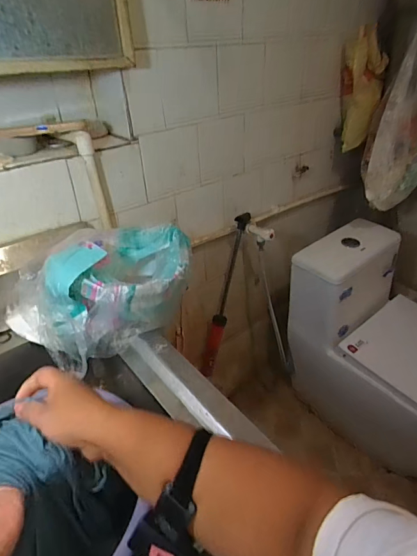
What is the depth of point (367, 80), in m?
1.067
